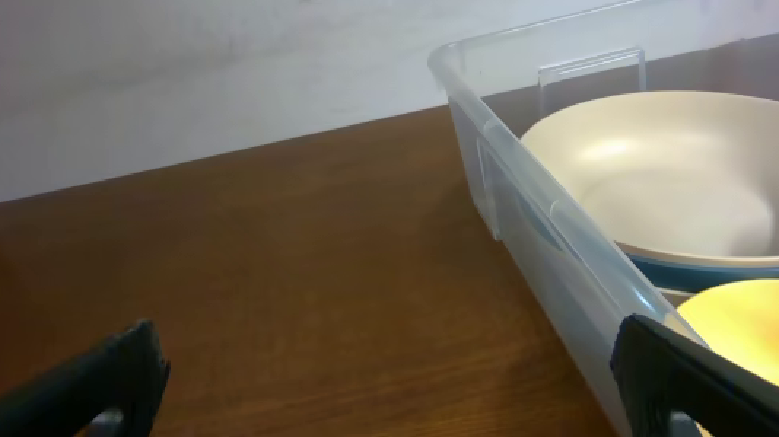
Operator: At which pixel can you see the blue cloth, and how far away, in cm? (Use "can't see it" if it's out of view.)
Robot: can't see it
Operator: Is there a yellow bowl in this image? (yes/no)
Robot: yes
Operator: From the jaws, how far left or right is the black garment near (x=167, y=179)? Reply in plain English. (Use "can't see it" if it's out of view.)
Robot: can't see it
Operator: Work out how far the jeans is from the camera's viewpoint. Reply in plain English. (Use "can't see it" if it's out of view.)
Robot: can't see it
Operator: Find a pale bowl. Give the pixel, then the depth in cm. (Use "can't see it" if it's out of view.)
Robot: (x=684, y=175), 35.3 centimetres
